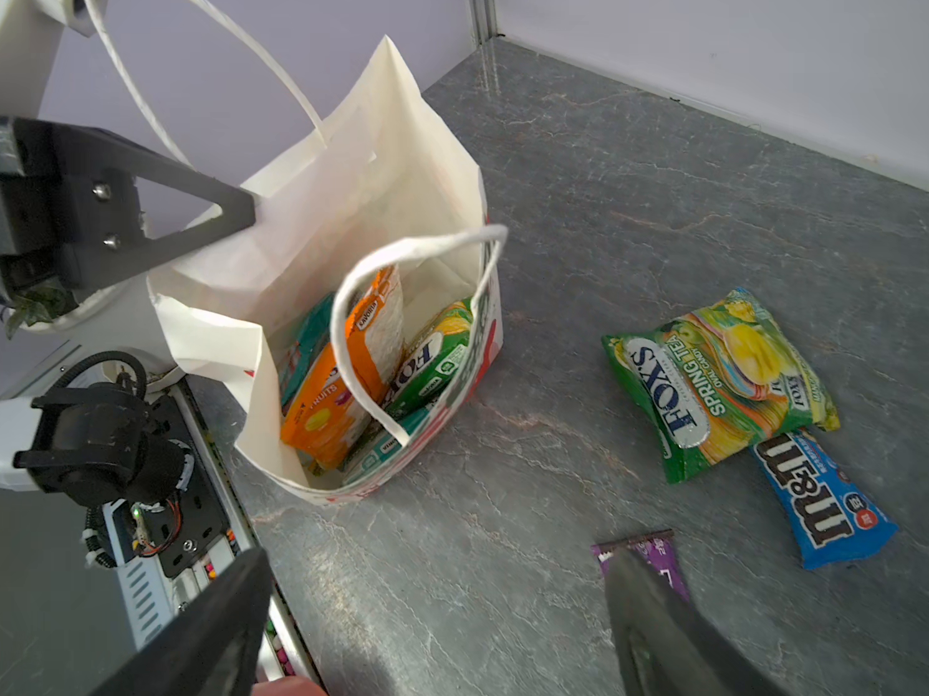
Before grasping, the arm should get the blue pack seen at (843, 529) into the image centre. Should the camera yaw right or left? right
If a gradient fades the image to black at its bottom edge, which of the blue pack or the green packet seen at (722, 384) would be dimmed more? the blue pack
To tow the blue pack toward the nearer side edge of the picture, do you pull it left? no
